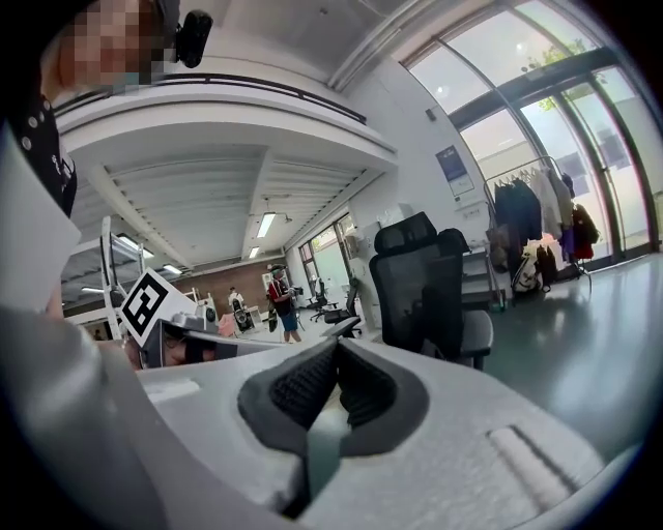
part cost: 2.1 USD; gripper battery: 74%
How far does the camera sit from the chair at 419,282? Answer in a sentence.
From the viewpoint of this photo, the chair at 419,282 is 75 cm away.

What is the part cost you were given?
The part cost is 2.1 USD.

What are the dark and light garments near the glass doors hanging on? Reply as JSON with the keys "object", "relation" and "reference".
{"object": "garments", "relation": "hanging on", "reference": "clothes rack"}

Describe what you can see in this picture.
Your gripper's dark jaws are in the foreground of a bright indoor workspace with a black mesh office chair, a clothes rack by tall glass doors, a black-and-white square marker, an upper balcony, and a few people.

